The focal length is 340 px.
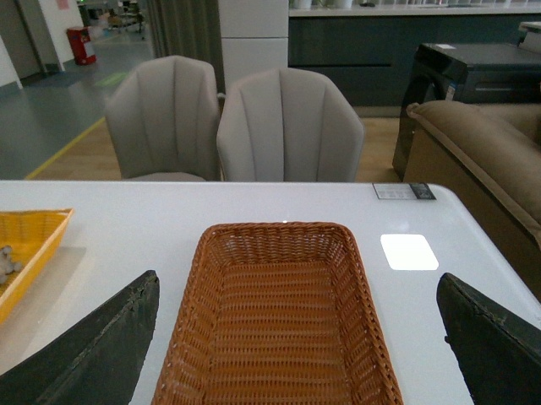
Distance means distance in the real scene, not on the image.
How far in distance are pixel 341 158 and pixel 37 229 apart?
823 millimetres

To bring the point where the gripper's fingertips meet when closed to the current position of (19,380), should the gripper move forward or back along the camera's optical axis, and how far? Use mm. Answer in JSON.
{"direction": "back", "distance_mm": 41}

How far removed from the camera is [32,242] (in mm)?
617

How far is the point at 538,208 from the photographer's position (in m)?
0.881

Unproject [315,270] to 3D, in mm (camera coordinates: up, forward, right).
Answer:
(-104, 547, 73)

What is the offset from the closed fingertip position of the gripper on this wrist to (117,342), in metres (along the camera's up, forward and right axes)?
(-0.008, -0.024, -0.043)

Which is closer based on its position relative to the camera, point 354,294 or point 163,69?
point 354,294

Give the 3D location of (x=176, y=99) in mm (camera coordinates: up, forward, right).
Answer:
(416, 1297, -364)

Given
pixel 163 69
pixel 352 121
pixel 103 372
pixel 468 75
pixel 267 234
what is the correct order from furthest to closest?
pixel 468 75 > pixel 163 69 > pixel 352 121 > pixel 267 234 > pixel 103 372

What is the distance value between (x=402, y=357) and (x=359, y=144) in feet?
2.377

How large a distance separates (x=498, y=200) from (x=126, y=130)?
1.332m

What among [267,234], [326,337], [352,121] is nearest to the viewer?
[326,337]

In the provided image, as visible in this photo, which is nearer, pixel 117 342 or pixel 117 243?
pixel 117 342

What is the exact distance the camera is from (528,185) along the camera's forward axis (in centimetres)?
93.2

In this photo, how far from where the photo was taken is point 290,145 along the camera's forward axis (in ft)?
3.683

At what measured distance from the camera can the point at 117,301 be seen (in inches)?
3.23

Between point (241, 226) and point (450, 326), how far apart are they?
47.0 centimetres

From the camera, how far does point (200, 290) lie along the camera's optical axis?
461 millimetres

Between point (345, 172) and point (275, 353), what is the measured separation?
756 millimetres

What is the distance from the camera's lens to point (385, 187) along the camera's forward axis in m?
0.803

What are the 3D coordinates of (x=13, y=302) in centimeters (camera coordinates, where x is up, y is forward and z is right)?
(-14.2, 49.1, -37.9)

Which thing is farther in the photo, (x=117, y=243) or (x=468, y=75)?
(x=468, y=75)

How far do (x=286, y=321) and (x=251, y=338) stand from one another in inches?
2.16

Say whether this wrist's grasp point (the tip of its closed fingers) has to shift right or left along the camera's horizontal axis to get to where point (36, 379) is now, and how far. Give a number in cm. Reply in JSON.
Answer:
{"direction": "left", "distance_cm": 5.0}

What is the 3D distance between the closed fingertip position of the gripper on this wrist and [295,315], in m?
0.397

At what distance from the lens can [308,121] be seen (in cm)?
108.3

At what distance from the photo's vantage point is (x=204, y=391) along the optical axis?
38.5 cm
